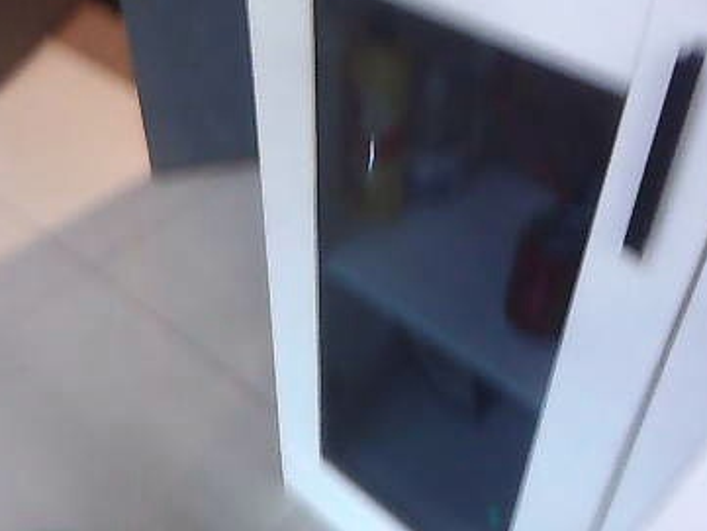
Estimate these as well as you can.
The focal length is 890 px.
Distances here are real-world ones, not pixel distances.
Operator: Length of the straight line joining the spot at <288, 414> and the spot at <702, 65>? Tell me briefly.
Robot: 74.0 centimetres or so.
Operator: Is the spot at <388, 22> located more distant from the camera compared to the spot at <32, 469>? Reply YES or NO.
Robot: NO
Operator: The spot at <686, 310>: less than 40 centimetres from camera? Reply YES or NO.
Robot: NO
